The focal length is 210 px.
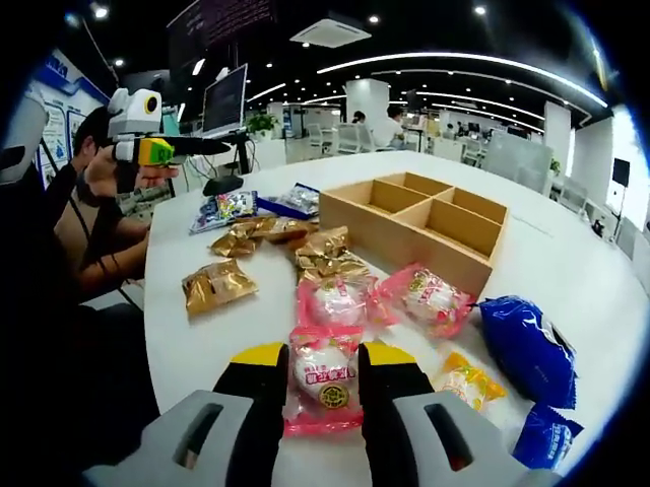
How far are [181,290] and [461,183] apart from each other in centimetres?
66.5

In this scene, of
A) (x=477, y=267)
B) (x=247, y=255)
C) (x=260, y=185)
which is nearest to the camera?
(x=477, y=267)

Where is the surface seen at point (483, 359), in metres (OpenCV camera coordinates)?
(0.114, 0.080, 0.104)

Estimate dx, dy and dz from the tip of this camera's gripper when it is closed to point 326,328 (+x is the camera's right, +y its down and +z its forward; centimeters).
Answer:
(-0.9, -0.4, 0.1)

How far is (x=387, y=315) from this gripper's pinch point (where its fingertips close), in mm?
35

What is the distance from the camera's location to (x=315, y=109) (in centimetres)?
480.0

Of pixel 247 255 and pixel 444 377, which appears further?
pixel 247 255

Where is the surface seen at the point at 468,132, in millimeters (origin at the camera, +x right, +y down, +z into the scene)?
(3819, -3031, 4066)

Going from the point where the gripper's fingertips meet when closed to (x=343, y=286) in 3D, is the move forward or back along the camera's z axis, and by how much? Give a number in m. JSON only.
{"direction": "forward", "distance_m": 0.027}

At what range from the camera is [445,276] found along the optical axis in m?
0.158

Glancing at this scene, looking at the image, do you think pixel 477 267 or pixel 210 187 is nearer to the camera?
pixel 477 267

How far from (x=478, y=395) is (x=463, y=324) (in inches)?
2.85

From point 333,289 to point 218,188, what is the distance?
0.398 metres

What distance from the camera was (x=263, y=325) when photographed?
5.86 inches

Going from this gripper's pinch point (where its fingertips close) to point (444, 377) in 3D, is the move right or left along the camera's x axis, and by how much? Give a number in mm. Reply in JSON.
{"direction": "right", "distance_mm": 66}

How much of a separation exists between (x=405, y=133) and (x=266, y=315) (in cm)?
344.4

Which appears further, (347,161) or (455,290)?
(347,161)

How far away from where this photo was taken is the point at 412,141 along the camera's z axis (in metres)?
3.050

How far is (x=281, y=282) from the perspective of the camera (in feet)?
0.620

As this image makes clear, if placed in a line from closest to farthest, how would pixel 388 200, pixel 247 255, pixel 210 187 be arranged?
1. pixel 247 255
2. pixel 388 200
3. pixel 210 187

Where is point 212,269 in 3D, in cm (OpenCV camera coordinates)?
(-10.3, 2.0, 18.0)

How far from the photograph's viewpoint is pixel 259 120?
70.26 inches

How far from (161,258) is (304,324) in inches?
8.84

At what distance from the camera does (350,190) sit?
28.5 cm

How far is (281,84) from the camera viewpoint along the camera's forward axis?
14.325 feet

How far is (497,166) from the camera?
2.925ft

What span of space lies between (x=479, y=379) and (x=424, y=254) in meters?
0.114
